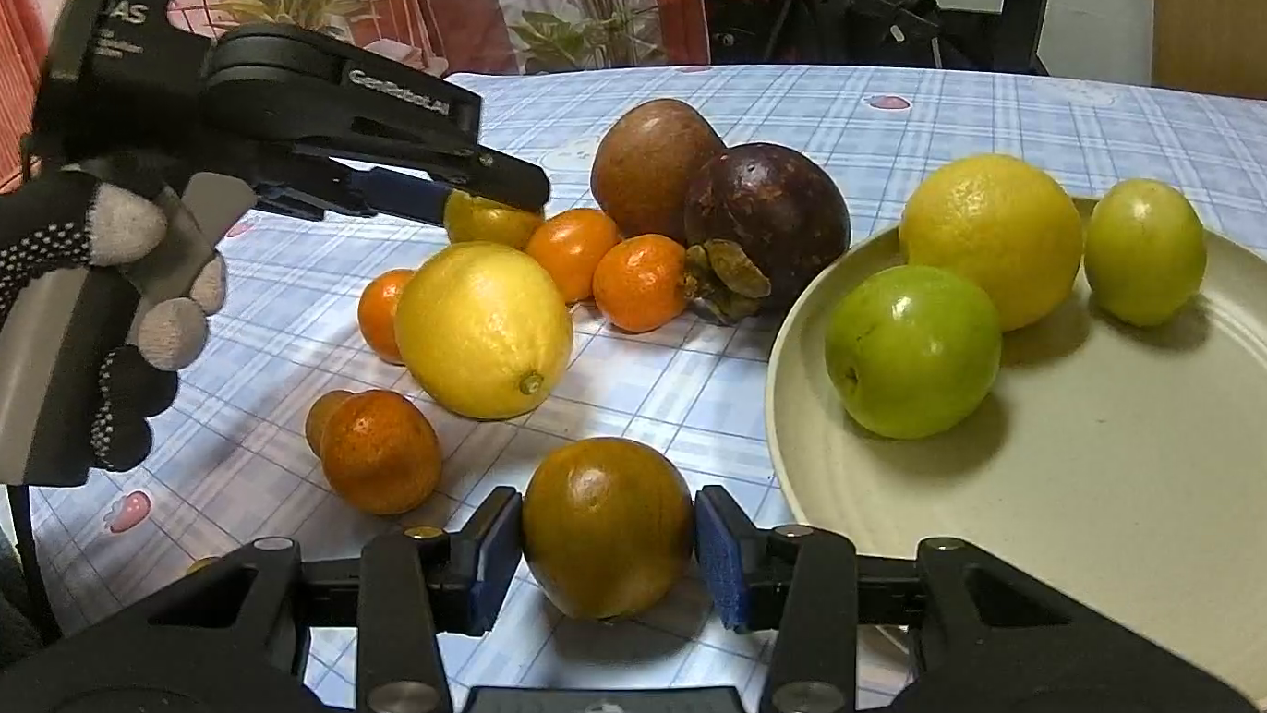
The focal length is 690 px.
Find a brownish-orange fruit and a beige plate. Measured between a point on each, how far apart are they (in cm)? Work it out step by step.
Brownish-orange fruit: at (606, 526), depth ≈ 12.5 cm
Beige plate: at (1118, 508), depth ≈ 13.8 cm
Difference across the image ≈ 13.2 cm
Depth difference = 13.8 − 12.5 = 1.3 cm
Straight-line distance = √(difference across the image² + depth difference²) = √(13.2² + 1.3²) = 13.3 cm
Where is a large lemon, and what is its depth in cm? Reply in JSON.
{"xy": [486, 328], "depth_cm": 20.2}
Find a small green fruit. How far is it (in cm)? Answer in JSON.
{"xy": [1146, 249], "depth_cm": 16.4}
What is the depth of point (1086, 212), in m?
0.20
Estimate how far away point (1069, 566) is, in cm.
13.2
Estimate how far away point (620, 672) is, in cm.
14.9
